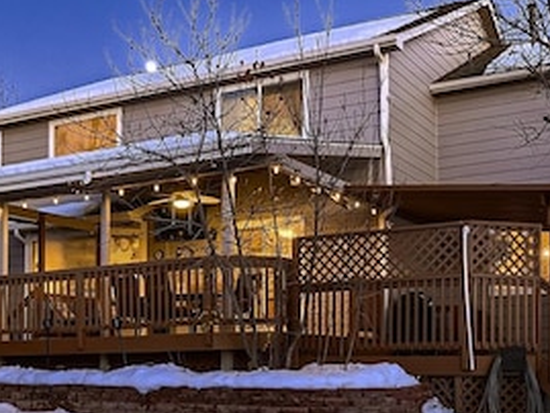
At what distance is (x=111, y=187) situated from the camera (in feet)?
36.3

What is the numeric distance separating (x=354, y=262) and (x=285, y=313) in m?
1.06

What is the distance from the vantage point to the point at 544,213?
1071 centimetres

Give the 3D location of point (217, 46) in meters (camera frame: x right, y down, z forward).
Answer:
(-0.87, -2.38, 11.68)

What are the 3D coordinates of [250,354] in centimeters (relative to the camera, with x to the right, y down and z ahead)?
(-29, 172, 874)

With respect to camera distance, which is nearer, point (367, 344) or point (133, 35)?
point (367, 344)

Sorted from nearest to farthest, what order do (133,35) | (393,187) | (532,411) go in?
1. (532,411)
2. (393,187)
3. (133,35)

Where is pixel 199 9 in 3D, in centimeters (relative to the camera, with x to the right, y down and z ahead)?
(-112, -288, 1151)

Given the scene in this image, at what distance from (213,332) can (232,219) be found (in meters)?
1.73

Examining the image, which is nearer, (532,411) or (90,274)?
(532,411)

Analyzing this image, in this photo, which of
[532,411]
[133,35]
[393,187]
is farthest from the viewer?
[133,35]

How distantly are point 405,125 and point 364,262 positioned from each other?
5150 mm

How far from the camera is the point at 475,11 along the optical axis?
14760mm

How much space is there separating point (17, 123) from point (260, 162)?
28.0ft

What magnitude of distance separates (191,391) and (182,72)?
6.79 metres

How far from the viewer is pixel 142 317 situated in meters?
9.46

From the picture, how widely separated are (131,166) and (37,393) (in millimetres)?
3373

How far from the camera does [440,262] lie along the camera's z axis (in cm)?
850

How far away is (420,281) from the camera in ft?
27.6

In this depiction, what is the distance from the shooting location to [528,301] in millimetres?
8140

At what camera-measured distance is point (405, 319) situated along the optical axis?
339 inches

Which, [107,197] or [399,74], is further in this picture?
[399,74]

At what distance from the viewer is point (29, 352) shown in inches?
405
